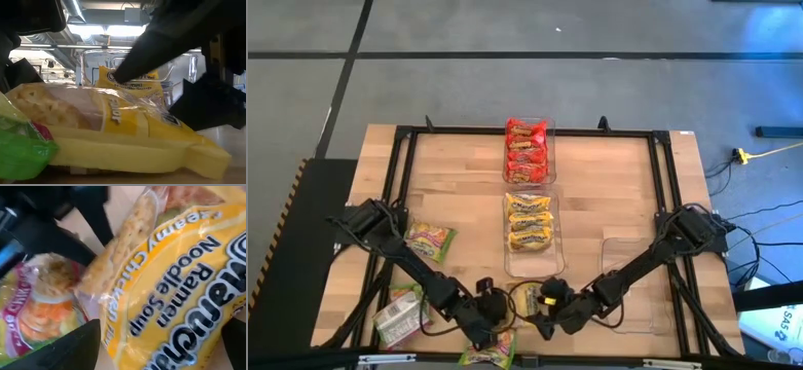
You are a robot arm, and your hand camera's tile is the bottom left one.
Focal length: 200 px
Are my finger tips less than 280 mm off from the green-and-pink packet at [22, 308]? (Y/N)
Y

